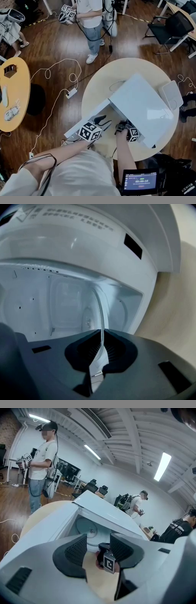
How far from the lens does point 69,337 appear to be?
2.89 inches

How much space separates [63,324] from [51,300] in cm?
15.0

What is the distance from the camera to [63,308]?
0.26 m

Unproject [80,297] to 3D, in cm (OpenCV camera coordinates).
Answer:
(-8.3, -2.2, 26.5)

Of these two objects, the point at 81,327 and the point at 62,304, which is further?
the point at 81,327

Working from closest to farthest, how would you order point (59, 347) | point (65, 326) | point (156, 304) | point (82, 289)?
point (59, 347), point (156, 304), point (82, 289), point (65, 326)

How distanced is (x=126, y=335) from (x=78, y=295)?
0.24 metres

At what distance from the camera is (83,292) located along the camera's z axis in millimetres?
255

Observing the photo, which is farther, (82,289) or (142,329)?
(82,289)

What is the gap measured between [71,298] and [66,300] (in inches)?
1.08

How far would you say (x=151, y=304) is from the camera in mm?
79

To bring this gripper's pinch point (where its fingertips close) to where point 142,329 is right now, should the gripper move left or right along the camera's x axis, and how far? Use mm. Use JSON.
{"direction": "right", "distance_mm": 84}

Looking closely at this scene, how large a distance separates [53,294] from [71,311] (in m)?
0.12

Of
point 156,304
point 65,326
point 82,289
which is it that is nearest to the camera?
point 156,304

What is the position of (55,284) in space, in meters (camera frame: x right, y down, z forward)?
(-0.183, -0.074, 0.217)

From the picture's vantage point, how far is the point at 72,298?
10.26 inches

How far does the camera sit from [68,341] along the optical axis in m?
0.06

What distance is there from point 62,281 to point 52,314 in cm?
17.1

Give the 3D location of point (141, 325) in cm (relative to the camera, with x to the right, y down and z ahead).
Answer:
(8.5, 4.6, 9.2)

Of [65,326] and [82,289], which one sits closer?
[82,289]

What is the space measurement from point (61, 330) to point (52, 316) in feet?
0.32

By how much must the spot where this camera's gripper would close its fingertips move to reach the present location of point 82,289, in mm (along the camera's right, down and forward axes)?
(-70, -109, 146)

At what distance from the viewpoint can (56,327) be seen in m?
0.28

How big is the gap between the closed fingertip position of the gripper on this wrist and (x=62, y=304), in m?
0.23

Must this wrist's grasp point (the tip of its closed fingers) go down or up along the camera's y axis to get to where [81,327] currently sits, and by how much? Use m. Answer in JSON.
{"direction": "down", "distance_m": 0.096}

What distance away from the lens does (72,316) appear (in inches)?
11.31

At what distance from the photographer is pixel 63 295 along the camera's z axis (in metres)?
0.24
